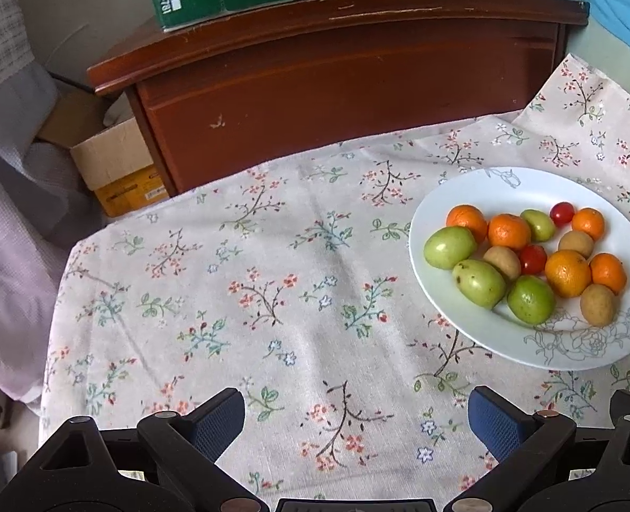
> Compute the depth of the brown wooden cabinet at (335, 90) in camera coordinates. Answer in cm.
35.0
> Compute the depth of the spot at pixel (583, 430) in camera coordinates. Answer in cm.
7.7
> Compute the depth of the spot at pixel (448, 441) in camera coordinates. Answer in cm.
19.2
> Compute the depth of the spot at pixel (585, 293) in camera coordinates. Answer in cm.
21.7
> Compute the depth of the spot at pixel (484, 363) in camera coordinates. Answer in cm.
22.3
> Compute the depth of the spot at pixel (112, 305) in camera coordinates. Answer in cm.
30.9
